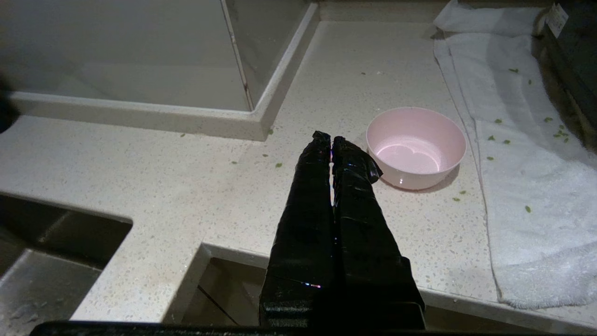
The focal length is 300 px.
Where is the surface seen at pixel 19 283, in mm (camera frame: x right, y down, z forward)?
(-539, 212, 585)

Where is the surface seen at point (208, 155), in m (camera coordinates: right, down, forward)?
(-0.137, -0.027, 0.461)

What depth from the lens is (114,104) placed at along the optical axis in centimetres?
50.3

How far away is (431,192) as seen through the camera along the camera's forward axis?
1.248 feet

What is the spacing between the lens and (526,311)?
0.947ft

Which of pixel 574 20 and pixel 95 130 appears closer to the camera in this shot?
pixel 574 20

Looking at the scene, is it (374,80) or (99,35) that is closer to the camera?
(99,35)

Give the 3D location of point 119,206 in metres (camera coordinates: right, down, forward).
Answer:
(-0.246, 0.045, 0.415)

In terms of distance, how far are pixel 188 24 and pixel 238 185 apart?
209 mm

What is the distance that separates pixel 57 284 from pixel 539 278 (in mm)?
762

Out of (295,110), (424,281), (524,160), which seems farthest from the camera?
(295,110)

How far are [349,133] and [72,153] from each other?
45.1 cm

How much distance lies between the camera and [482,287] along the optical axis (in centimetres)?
30.5

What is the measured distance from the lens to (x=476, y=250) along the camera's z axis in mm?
328

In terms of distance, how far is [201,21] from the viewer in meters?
0.36

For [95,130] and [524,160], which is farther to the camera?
[95,130]

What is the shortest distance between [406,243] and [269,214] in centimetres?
16.5

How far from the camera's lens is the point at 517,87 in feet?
1.60

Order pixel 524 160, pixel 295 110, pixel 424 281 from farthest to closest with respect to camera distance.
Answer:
pixel 295 110
pixel 524 160
pixel 424 281

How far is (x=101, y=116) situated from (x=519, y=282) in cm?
63.9

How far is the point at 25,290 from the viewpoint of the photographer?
576mm

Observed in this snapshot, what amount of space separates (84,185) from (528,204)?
0.59 metres

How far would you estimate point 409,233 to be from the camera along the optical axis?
34.9cm
